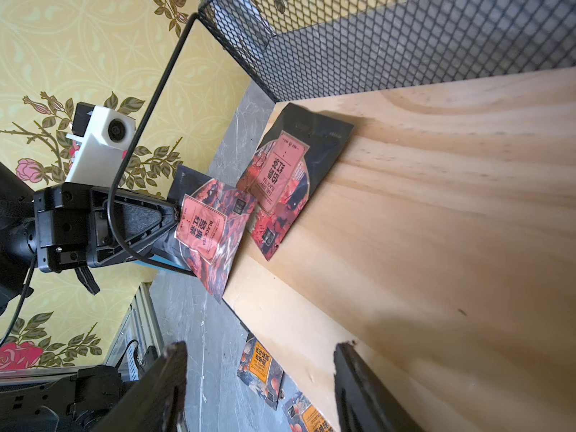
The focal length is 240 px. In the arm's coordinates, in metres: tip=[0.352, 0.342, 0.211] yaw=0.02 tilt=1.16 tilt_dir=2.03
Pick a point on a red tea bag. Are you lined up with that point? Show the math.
Red tea bag: pixel (212, 232)
Going straight down, the gripper lands at: (304, 357)
Error right in the picture ≈ -0.059 m
Error up in the picture ≈ 0.074 m
Picture right, in the arm's axes = (cos(yaw), sin(yaw)) = (cos(0.02), sin(0.02)) = (1.000, 0.020)
Picture up, in the arm's axes = (-sin(yaw), cos(yaw)) = (-0.020, 1.000)
Move = error right × picture right + error up × picture up = -0.059 × (1.000, 0.020) + 0.074 × (-0.020, 1.000) = (-0.060, 0.073) m
Goal = tip + move = (0.352, 0.342) + (-0.060, 0.073) = (0.292, 0.415) m
Distance to move = √((-0.060)² + 0.073²) = 0.094 m
Lined up (within 0.02 m)? 0.094 ≥ 0.02, so no
